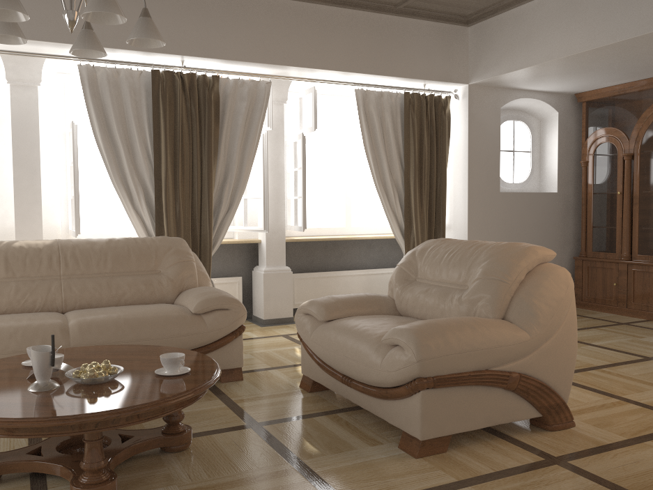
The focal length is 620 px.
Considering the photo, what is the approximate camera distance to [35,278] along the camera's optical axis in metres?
3.88

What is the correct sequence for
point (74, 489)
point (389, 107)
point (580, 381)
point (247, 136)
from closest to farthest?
point (74, 489) → point (580, 381) → point (247, 136) → point (389, 107)

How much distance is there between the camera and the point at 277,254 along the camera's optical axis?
19.2 ft

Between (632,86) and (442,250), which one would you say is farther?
(632,86)

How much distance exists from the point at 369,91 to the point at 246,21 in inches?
53.5

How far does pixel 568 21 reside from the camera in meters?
5.01

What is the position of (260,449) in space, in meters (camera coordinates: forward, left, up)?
(2.78, 0.30, -0.92)

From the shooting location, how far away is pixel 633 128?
6.14m

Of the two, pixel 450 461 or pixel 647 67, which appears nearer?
pixel 450 461

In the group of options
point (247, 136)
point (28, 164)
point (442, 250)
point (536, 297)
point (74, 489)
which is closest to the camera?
point (74, 489)

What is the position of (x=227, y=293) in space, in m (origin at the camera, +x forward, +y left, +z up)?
(3.96, 0.64, -0.31)

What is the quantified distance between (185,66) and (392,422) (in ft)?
11.1

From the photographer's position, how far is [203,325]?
3.77 m

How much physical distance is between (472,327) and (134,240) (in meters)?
2.54

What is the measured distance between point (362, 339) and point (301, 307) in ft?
2.31

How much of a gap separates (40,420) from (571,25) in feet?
15.6

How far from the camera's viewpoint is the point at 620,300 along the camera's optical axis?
20.5 feet

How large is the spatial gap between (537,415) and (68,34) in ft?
13.1

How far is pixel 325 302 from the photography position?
3586mm

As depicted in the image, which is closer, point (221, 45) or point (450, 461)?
point (450, 461)

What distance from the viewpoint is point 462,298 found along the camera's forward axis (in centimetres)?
316

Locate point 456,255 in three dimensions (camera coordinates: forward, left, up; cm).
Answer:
(343, -72, -6)

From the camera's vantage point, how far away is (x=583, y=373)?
13.3ft
